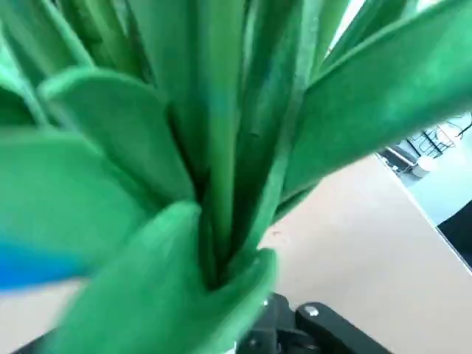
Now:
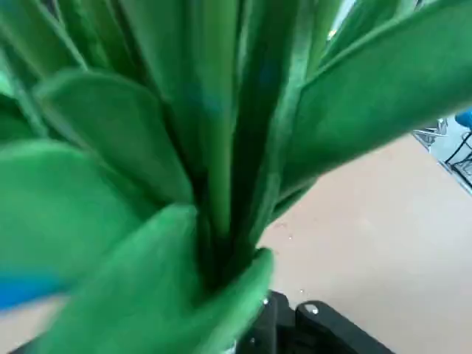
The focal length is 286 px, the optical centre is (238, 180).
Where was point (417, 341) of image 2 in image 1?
[371, 302]
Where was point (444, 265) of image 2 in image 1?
[388, 249]
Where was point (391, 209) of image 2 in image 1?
[354, 210]
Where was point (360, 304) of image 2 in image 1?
[335, 284]
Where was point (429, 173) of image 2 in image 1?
[380, 178]
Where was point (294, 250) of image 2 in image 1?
[289, 250]
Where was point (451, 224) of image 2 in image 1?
[394, 218]
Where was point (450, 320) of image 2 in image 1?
[391, 286]
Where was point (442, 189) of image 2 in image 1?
[389, 190]
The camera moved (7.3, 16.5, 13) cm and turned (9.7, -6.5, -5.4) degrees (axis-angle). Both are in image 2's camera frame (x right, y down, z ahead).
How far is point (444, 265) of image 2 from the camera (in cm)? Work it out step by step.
Same point in image 1: (388, 249)
Lens distortion: small
With the camera's turn undone = (388, 249) rotated by (-9.7, 6.5, 5.4) degrees = (433, 328)
Parallax in y = 328 - 265 = 63 px
Pixels from centre = 328 - 180 = 148 px
Depth = (focal length * move down - pixels from centre * move ahead) / parallax = (286 * 16.5 - 148 * 13) / 63 = (4719 - 1924) / 63 = 2795 / 63 = 44.4 cm
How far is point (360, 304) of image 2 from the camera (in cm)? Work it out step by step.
Same point in image 1: (335, 284)
Lens distortion: small
With the camera's turn undone = (335, 284) rotated by (-9.7, 6.5, 5.4) degrees = (369, 362)
Parallax in y = 362 - 304 = 58 px
Pixels from centre = 362 - 180 = 182 px
Depth = (focal length * move down - pixels from centre * move ahead) / parallax = (286 * 16.5 - 182 * 13) / 58 = (4719 - 2366) / 58 = 2353 / 58 = 40.6 cm
